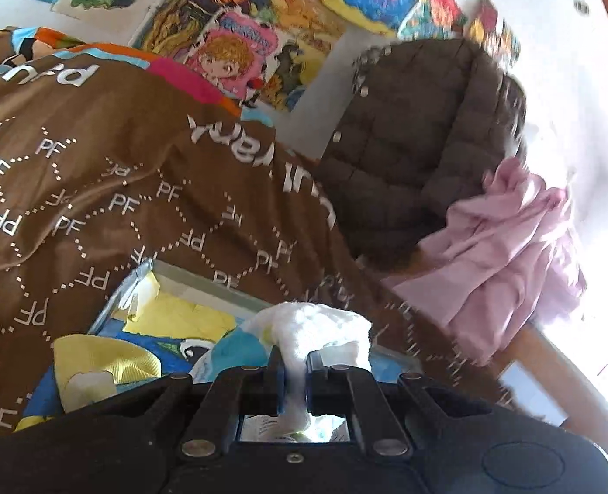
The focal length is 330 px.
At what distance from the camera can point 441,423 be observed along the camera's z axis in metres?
0.063

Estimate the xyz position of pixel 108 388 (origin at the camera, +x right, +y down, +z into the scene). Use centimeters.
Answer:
(-11.9, 8.3, 15.9)

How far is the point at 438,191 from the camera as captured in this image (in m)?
0.610

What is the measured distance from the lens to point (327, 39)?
0.892m

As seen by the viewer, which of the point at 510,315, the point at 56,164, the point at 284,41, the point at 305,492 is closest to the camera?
the point at 305,492

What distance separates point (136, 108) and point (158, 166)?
11.9 centimetres

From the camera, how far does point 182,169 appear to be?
16.39 inches

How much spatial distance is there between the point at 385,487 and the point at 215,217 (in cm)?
39.3

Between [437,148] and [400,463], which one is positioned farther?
[437,148]

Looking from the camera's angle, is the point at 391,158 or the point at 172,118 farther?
the point at 391,158

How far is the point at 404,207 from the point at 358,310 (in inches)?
11.51

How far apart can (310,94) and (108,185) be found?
80.7cm

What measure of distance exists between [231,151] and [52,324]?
36.7cm

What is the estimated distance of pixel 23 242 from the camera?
9.16 inches

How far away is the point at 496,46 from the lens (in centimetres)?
107.1

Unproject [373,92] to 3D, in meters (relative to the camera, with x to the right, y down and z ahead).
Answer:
(0.172, -0.385, 0.734)

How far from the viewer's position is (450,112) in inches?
25.52

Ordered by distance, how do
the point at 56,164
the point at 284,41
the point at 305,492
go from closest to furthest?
the point at 305,492 < the point at 56,164 < the point at 284,41

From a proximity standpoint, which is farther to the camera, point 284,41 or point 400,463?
point 284,41

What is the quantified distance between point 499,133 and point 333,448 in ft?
2.411

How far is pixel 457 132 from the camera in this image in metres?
0.632

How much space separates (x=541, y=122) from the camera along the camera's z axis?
1424 millimetres

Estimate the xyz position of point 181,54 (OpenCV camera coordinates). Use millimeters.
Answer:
(-338, -552, 762)
